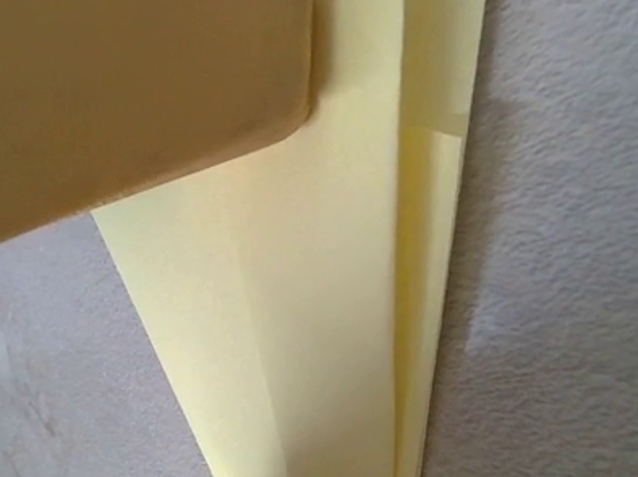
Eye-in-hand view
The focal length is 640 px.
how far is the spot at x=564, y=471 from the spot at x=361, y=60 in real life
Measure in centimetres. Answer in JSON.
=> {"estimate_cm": 5}
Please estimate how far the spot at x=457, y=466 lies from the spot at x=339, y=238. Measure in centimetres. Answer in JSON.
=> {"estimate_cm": 3}
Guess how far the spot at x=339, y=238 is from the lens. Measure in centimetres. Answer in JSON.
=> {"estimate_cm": 7}
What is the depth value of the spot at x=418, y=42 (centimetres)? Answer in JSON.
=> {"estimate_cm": 6}
